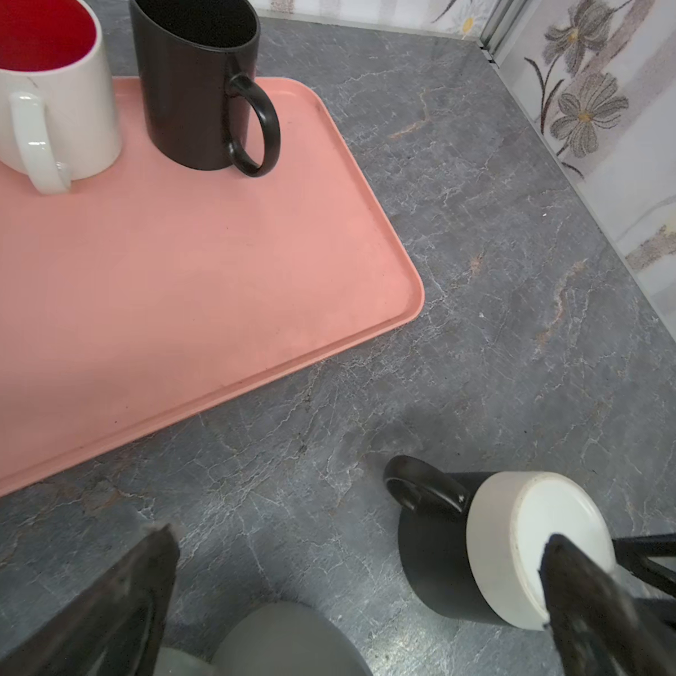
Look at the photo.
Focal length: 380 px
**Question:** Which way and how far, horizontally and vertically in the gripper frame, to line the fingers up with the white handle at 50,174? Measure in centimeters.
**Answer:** To center the white handle at 50,174 on the tool axis, the gripper moves 17.9 cm to the left and 6.7 cm up.

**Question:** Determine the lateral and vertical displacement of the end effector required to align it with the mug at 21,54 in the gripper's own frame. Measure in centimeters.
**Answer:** The alignment correction needed for the mug at 21,54 in gripper coordinates is 21.1 cm to the left and 12.9 cm up.

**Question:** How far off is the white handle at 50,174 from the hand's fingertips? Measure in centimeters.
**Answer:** Measured from the fingertips, the white handle at 50,174 is 26.2 cm away.

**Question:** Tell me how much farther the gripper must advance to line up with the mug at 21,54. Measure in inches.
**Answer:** To be level with the mug at 21,54, the gripper must still advance 9.0 in.

